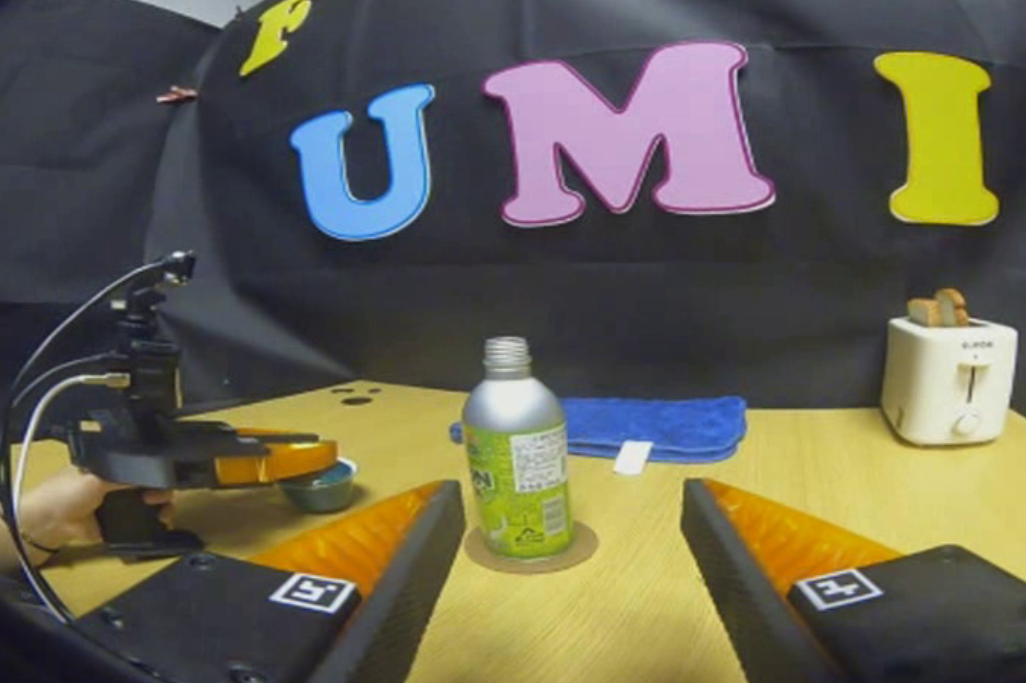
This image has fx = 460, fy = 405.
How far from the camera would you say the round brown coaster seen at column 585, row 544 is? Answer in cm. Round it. It's about 31 cm away.
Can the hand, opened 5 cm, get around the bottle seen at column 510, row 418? no
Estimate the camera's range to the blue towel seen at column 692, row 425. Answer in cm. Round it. About 53 cm from the camera.
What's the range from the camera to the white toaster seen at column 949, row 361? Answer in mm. It's about 339 mm away.
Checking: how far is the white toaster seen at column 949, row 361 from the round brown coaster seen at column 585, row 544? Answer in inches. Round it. It comes to 16 in.
